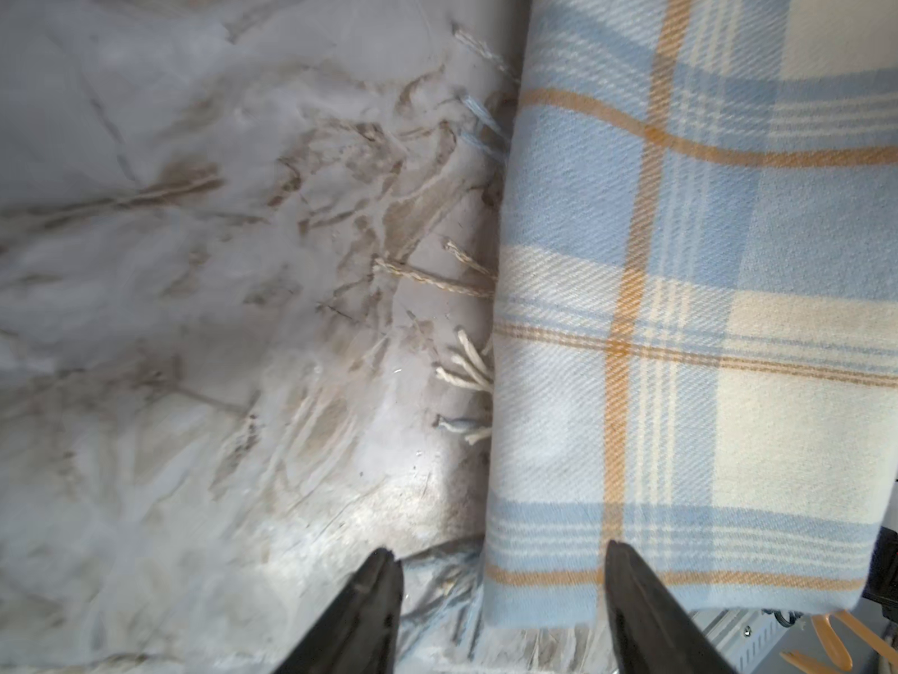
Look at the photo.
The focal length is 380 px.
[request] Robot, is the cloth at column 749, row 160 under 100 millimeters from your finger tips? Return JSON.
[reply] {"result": false}
